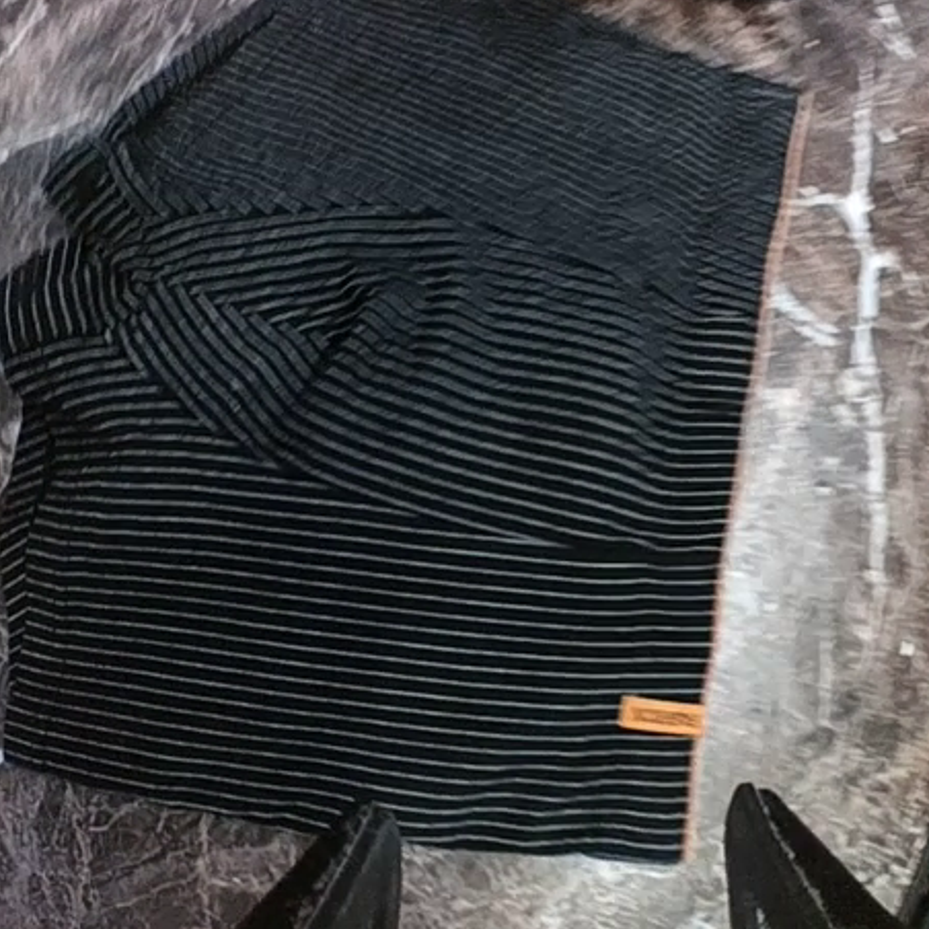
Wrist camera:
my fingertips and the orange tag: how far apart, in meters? Something like 0.12 metres.
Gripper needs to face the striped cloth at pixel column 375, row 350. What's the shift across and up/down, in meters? Translate 0.06 metres left and 0.03 metres up.
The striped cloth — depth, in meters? It's roughly 0.22 metres from the lens.
